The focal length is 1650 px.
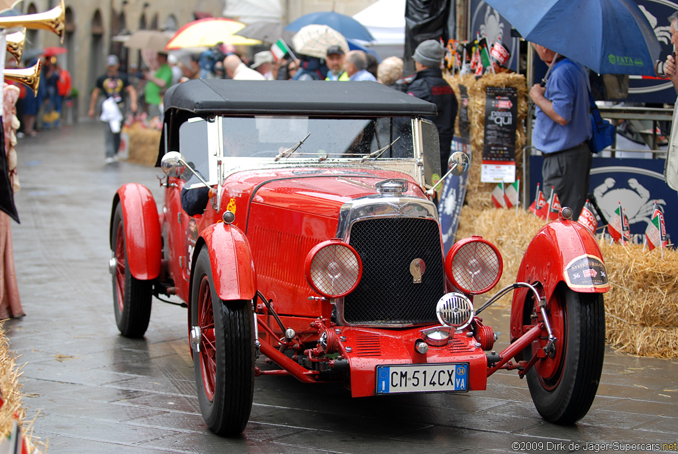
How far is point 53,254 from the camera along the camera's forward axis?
57.3ft

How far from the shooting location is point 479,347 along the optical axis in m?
7.63

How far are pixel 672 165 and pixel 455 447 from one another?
376 cm

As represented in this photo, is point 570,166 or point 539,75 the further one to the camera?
point 539,75

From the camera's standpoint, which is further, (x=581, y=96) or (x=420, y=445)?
(x=581, y=96)

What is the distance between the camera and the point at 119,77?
41.0m

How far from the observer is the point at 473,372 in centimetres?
738

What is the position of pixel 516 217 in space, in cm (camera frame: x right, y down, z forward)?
(157, -9, 1452)

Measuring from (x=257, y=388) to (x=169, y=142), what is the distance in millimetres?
2681

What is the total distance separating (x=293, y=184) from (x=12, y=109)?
3.80 metres

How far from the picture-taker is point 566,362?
302 inches

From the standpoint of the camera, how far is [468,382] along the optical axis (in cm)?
737

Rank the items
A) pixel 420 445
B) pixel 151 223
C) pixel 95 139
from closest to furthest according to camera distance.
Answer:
pixel 420 445, pixel 151 223, pixel 95 139

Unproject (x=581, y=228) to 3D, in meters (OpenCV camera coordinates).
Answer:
(1.20, 0.01, 8.16)

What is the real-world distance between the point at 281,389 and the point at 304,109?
1630mm

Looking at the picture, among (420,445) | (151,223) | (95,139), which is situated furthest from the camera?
(95,139)

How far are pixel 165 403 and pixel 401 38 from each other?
18.5 m

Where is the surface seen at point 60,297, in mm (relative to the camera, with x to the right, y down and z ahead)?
(-2333, 588, 13789)

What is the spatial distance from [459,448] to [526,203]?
8611 mm

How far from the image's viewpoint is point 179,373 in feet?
32.5

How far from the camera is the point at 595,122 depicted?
13.3 metres

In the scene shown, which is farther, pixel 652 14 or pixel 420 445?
pixel 652 14

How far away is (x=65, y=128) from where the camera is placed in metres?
56.7
